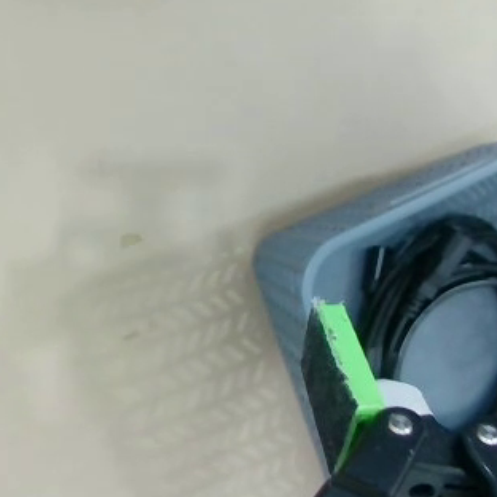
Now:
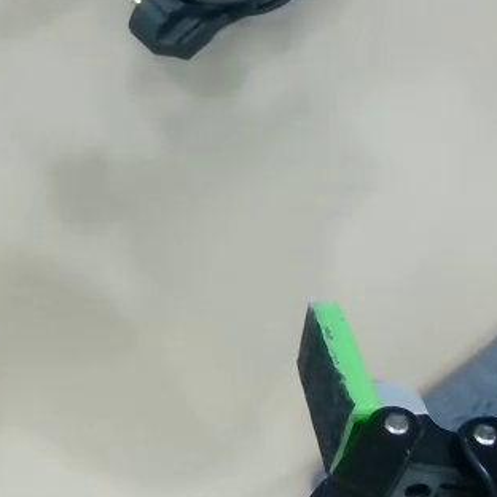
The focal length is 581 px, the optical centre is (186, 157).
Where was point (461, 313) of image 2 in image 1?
[434, 109]
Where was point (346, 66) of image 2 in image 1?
out of view
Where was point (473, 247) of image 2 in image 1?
[451, 51]
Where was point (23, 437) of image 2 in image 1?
out of view
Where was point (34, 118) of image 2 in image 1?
out of view
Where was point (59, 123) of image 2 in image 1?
out of view
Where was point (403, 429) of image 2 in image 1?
on the gripper
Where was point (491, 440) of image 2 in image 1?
on the gripper
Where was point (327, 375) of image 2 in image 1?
on the gripper
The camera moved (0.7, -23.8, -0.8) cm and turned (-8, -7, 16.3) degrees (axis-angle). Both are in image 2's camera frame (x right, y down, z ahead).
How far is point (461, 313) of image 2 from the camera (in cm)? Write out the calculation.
Same point in image 1: (434, 109)
Lens distortion: too large to triangulate
Estimated depth ≈ 34.7 cm
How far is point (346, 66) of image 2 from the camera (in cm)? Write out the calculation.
Same point in image 1: out of view, so can't triangulate
Estimated depth ≈ 33.6 cm
